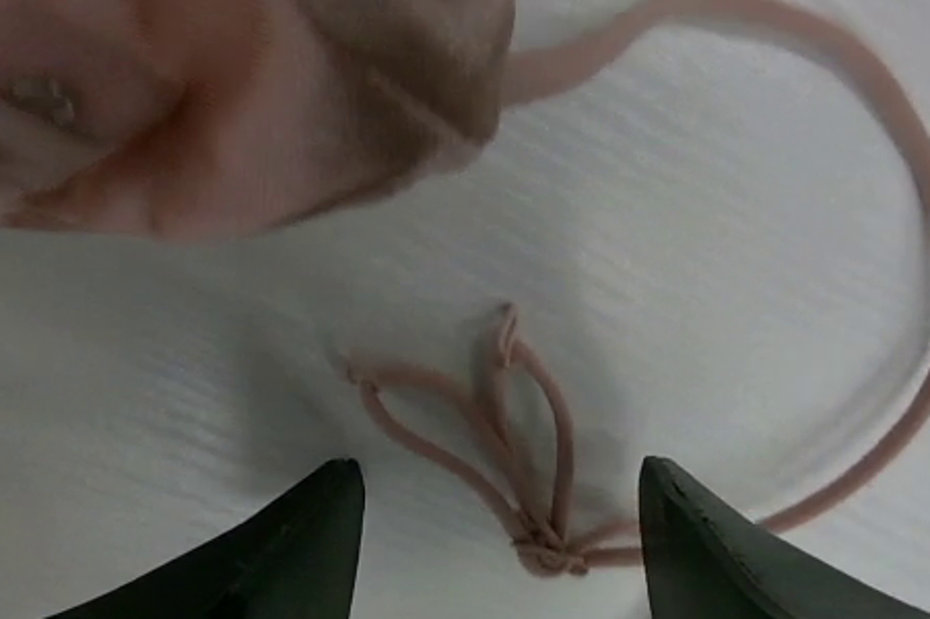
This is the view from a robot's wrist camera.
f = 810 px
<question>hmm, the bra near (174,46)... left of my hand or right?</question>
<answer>Left.</answer>
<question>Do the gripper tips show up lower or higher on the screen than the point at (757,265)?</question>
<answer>In the picture, the gripper tips appear lower than the point at (757,265).</answer>
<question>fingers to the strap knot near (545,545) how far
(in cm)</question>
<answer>The strap knot near (545,545) is 2 cm away.</answer>
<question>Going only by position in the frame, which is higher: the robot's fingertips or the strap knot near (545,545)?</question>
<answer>In the frame, the robot's fingertips appear higher than the strap knot near (545,545).</answer>
